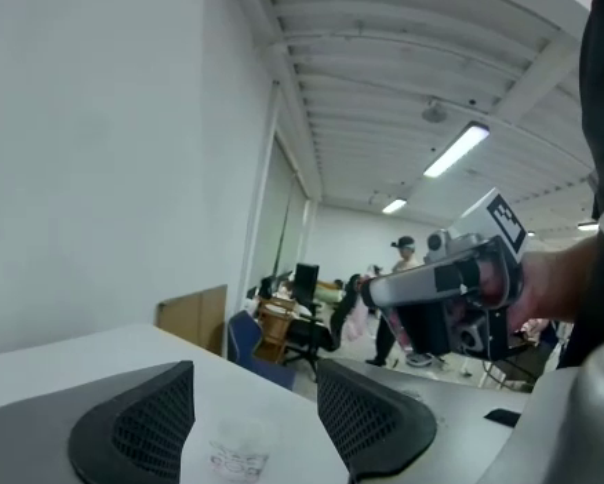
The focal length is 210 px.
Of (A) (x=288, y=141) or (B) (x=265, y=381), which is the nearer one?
(B) (x=265, y=381)

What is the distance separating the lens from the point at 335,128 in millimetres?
2619

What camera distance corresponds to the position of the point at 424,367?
2.68 metres

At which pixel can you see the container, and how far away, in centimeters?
(237, 447), 20.1 centimeters

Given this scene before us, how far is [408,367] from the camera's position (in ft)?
8.67

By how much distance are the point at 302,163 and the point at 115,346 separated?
3.47m

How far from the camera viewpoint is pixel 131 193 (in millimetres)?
533

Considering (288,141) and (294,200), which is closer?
(288,141)

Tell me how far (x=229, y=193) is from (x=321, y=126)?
1967 millimetres

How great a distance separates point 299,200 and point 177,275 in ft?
12.50

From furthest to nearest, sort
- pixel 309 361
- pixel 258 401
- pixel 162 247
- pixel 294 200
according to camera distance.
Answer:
1. pixel 294 200
2. pixel 309 361
3. pixel 162 247
4. pixel 258 401

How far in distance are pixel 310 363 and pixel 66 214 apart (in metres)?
2.45

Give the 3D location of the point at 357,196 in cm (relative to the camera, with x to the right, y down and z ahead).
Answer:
(131.4, -106.0, 494.0)

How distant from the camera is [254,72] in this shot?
4.045 feet

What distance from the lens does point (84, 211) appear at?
0.38 m

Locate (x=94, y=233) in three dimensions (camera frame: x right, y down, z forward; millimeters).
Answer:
(-586, -38, 413)

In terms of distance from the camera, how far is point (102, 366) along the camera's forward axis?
246 millimetres

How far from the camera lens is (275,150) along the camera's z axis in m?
2.51
